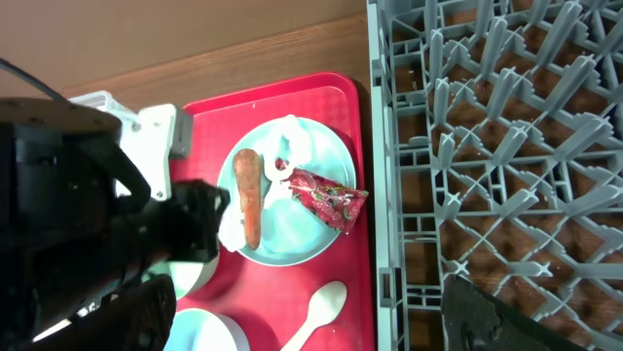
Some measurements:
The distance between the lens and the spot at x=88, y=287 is 17.6 centimeters.
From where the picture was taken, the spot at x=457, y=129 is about 32.4 centimeters away.
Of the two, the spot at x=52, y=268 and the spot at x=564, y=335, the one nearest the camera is the spot at x=52, y=268.
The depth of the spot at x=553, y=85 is 32.1 centimeters.
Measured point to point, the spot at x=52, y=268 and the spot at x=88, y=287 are 2.3 centimeters apart.
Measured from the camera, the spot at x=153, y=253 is 22.2 centimeters away.
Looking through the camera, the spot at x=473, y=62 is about 34.6 centimeters away.
